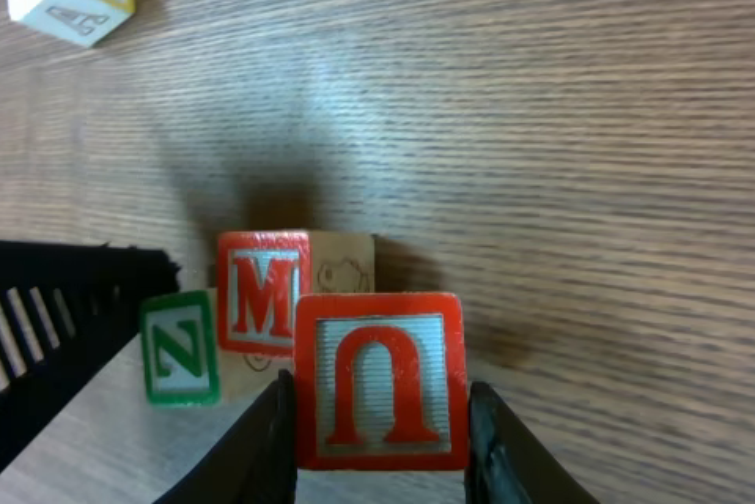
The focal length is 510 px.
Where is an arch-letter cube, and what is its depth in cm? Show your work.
Position in the image: (379, 340)
Edges: (381, 295), (381, 468)
Apparent size = 468 - 295 = 173 px
Physical size ≈ 2.8 cm
Depth = focal length * physical size / apparent size = 510 * 2.8 / 173 = 8.3 cm
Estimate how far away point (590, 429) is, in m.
0.12
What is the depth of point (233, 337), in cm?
12.3
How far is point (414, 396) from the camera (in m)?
0.08
